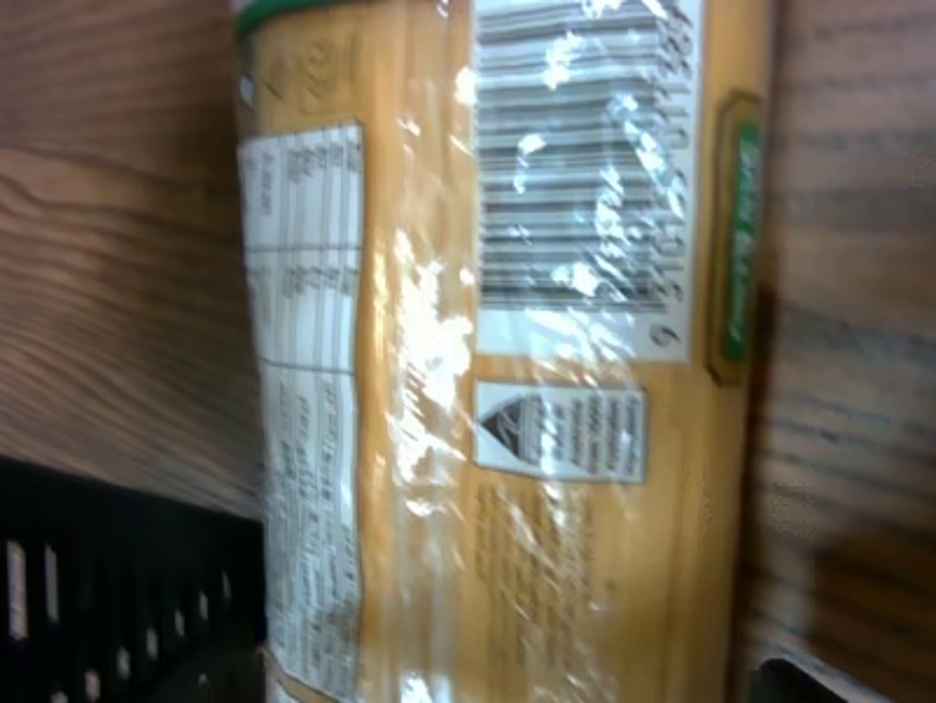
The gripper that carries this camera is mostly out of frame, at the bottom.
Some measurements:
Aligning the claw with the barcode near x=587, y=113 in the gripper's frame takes 0.01 m to the right and 0.07 m up.
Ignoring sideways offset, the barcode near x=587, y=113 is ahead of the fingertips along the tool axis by 0.02 m.
